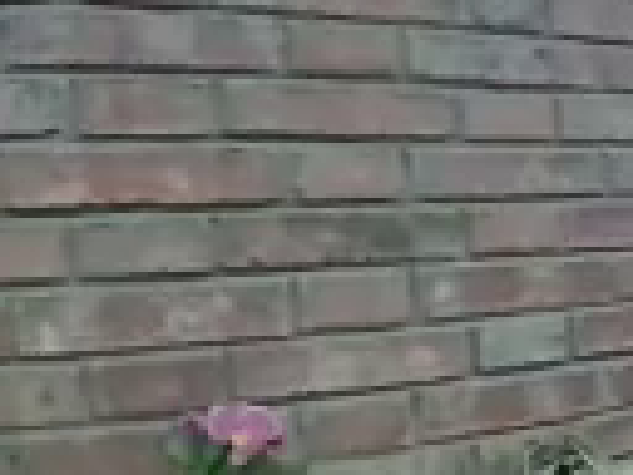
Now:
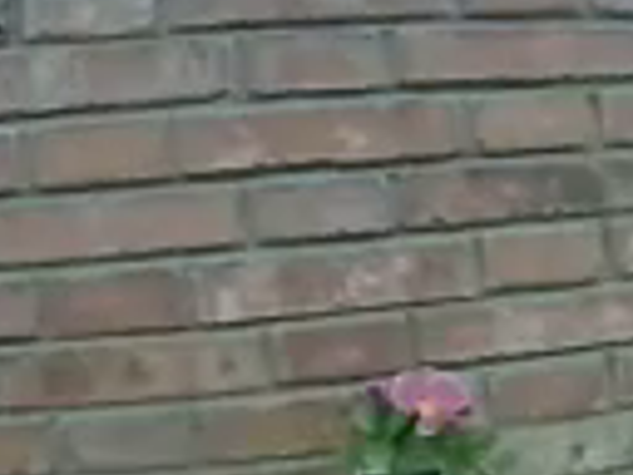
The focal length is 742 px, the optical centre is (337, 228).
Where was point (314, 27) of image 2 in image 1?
[146, 73]
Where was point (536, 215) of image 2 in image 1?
[349, 261]
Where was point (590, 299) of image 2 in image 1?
[398, 340]
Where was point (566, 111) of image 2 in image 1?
[379, 165]
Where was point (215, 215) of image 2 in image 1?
[39, 249]
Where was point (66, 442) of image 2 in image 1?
out of view
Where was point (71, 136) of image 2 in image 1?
out of view
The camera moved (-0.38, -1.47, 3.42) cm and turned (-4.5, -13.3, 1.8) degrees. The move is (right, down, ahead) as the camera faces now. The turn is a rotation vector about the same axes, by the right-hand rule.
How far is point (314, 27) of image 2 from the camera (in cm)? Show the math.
In image 1: (146, 73)
Lens distortion: small
Without the rotation = (146, 73) rotated by (4.5, 13.3, -1.8) degrees = (315, 20)
Parallax in y = 20 - 27 = -7 px, too small to triangulate
Depth by eye ≈ 59.0 cm
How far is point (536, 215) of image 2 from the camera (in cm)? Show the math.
In image 1: (349, 261)
Lens distortion: small
Without the rotation = (349, 261) rotated by (4.5, 13.3, -1.8) degrees = (525, 199)
Parallax in y = 199 - 215 = -16 px
Pixels from centre = 199 - 228 = -29 px
Depth = (focal length · move down - pixels from centre · move ahead) / parallax = (742 · (-1.47) - (-29) · 3.42) / (-16) = (-1090.74 - (-99.18)) / (-16) = -991.56 / (-16) = 62.0 cm
